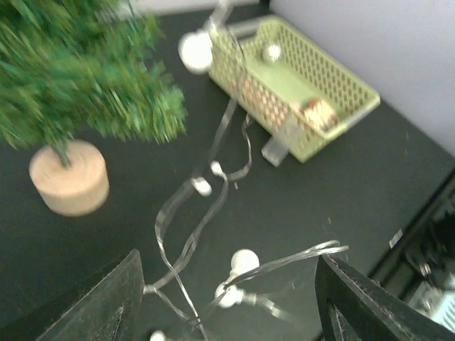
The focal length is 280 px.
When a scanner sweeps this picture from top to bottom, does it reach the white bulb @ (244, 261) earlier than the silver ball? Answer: no
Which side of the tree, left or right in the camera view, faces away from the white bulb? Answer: left
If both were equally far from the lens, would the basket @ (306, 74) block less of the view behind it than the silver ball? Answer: no
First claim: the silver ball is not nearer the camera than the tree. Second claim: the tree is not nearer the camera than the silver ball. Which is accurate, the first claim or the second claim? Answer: the first claim
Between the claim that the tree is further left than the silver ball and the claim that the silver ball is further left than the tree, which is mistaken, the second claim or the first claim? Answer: the second claim
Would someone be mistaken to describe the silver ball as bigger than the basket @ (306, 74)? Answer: yes
